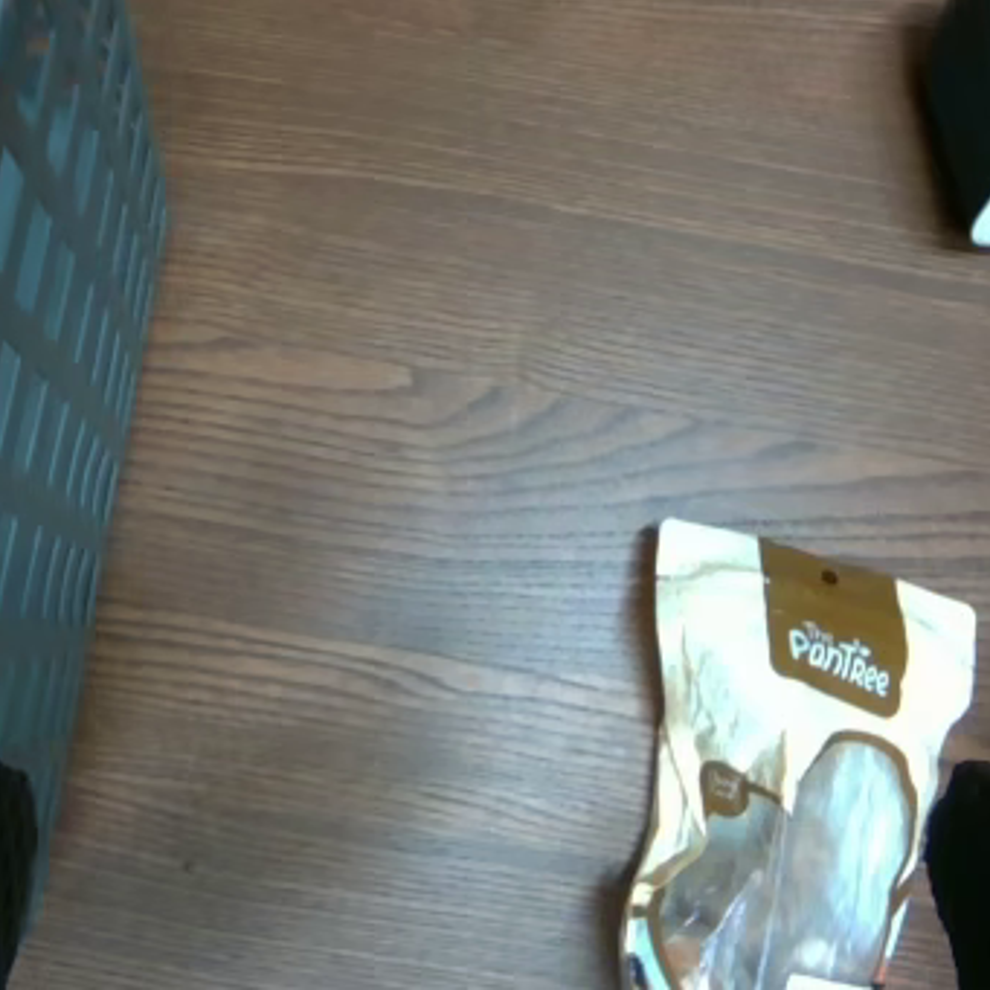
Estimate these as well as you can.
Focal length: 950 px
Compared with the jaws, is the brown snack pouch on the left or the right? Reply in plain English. Right, no doubt.
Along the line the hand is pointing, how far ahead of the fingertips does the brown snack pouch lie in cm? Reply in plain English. Around 23.1 centimeters forward.
